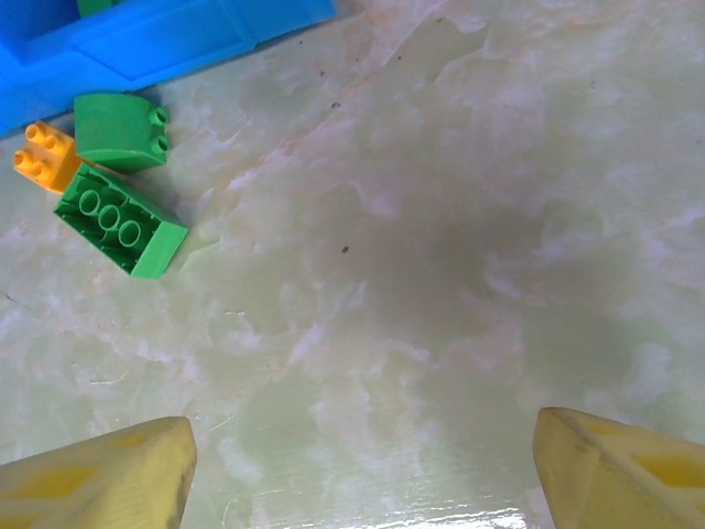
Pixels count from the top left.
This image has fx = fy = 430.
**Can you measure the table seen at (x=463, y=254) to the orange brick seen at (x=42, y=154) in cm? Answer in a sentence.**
As the crow flies, the table seen at (x=463, y=254) to the orange brick seen at (x=42, y=154) is 23.0 cm.

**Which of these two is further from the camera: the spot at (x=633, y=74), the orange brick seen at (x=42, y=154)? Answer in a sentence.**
Out of the spot at (x=633, y=74) and the orange brick seen at (x=42, y=154), the one further from the camera is the orange brick seen at (x=42, y=154).

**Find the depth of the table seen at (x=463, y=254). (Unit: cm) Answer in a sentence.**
From the viewpoint of this photo, the table seen at (x=463, y=254) is 18.5 cm away.

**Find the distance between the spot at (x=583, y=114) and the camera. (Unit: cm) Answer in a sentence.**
Along the camera's viewing axis, the spot at (x=583, y=114) is 17.8 cm out.

